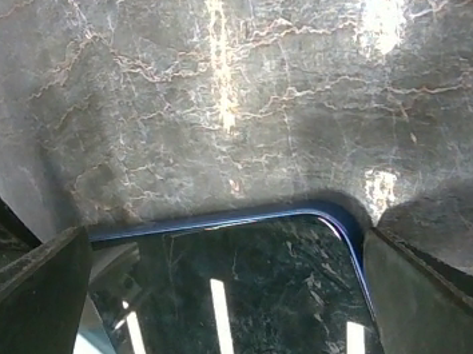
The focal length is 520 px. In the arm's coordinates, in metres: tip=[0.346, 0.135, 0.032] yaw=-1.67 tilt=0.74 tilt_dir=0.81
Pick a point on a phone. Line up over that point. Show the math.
Phone: at (251, 313)
Going straight down, the gripper lands at: (272, 208)
Offset right in the image ≈ -0.007 m
Offset up in the image ≈ -0.044 m
Image right, in the arm's axes = (cos(yaw), sin(yaw)) = (cos(-1.67), sin(-1.67)) = (-0.099, -0.995)
Image up, in the arm's axes = (-sin(yaw), cos(yaw)) = (0.995, -0.099)
Move = offset right × image right + offset up × image up = -0.007 × (-0.099, -0.995) + (-0.044) × (0.995, -0.099) = (-0.043, 0.011) m
Goal = tip + move = (0.346, 0.135) + (-0.043, 0.011) = (0.303, 0.146) m
Length of the move = √((-0.043)² + 0.011²) = 0.044 m
Lined up to begin with (within 0.02 m)? 0.044 ≥ 0.02, so no
